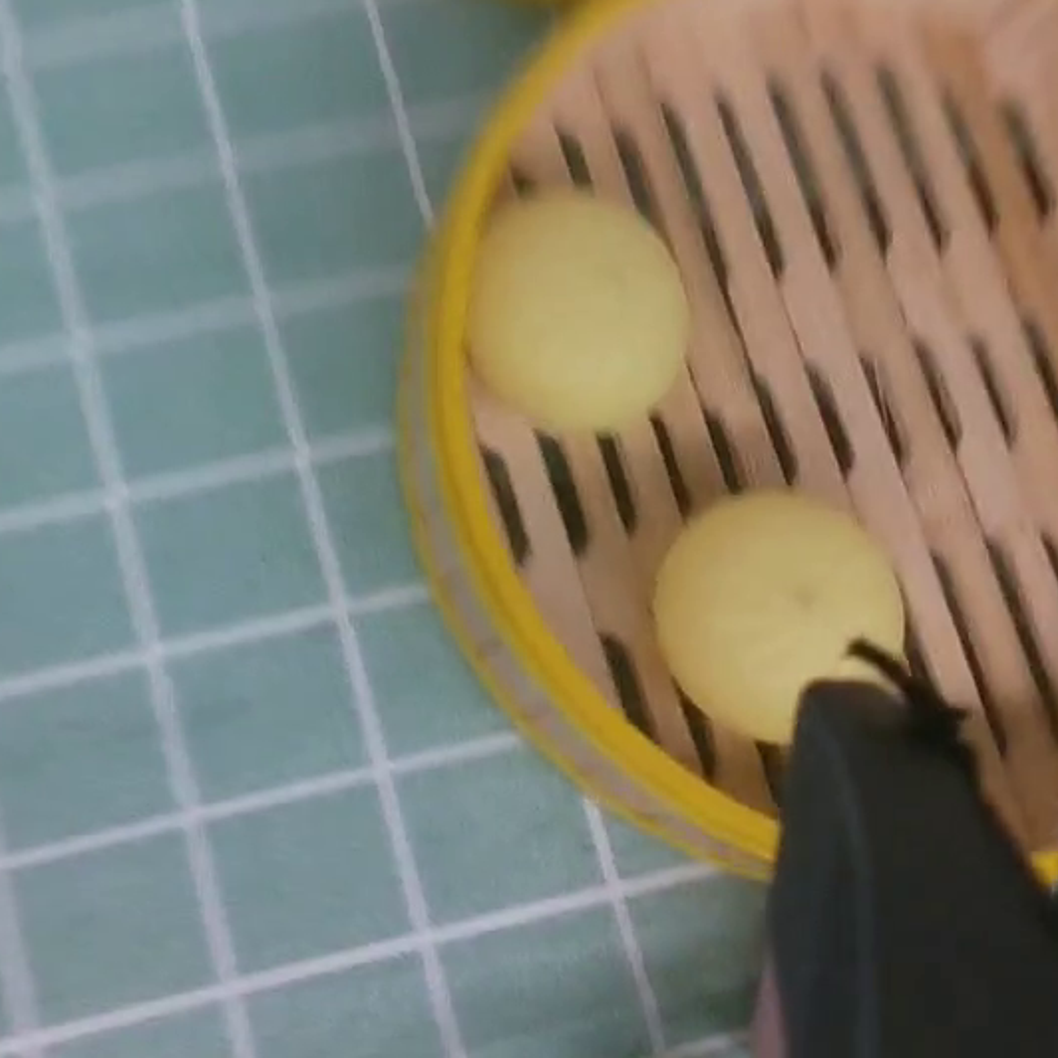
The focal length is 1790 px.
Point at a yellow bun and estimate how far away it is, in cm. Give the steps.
Pixel: (778, 583)
Endpoints: (672, 676), (871, 541)
Size in pixels = √((871 − 672)² + (676 − 541)²) = 240 px
Physical size ≈ 5.6 cm
Depth = focal length × physical size ÷ size in pixels = 1790 × 5.6 ÷ 240 = 41.8 cm
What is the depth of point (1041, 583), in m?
0.43
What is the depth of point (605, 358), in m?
0.41
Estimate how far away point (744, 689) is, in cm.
38.8
